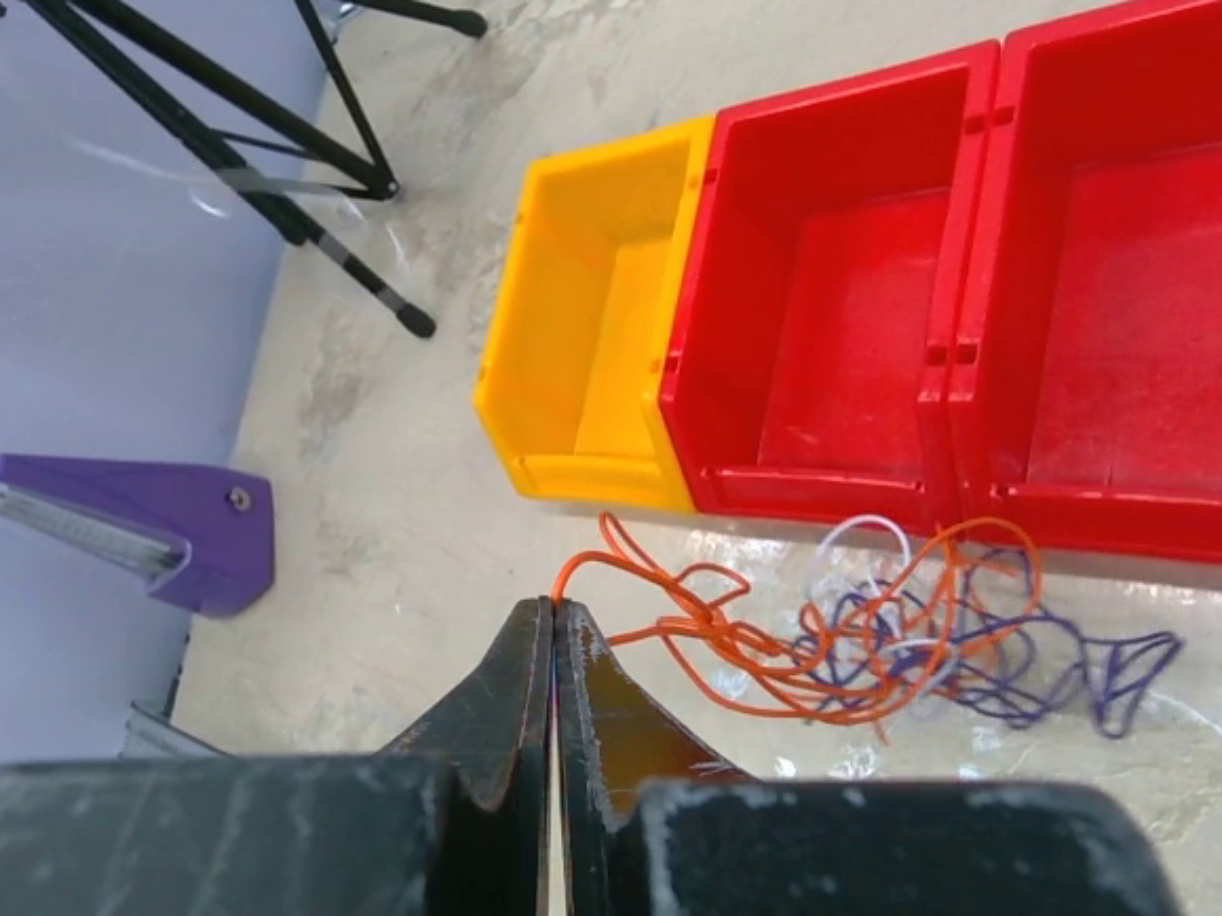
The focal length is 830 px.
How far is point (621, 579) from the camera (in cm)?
45.2
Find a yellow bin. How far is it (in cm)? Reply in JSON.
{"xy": [577, 347], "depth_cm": 48.4}
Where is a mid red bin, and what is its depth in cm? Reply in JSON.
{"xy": [807, 370], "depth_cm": 40.4}
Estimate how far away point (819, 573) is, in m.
0.38
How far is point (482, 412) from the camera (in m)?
0.44
